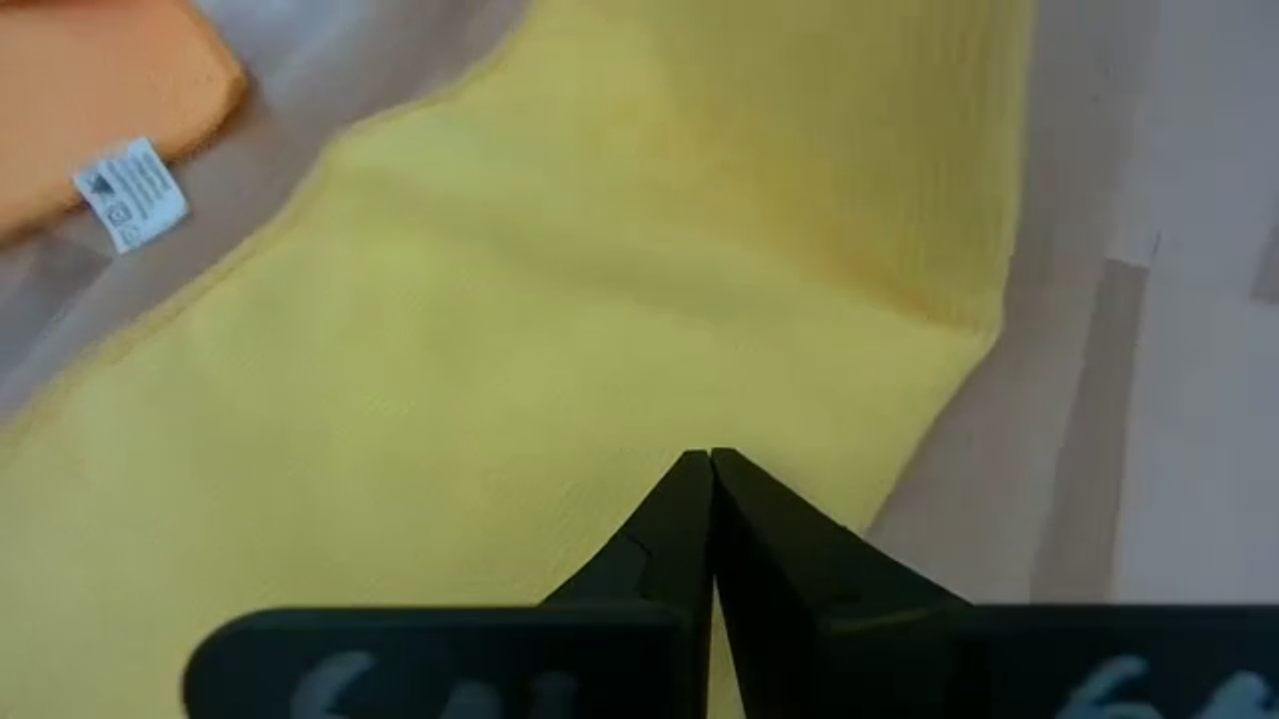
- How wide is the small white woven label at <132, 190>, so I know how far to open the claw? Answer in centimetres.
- around 2.1 centimetres
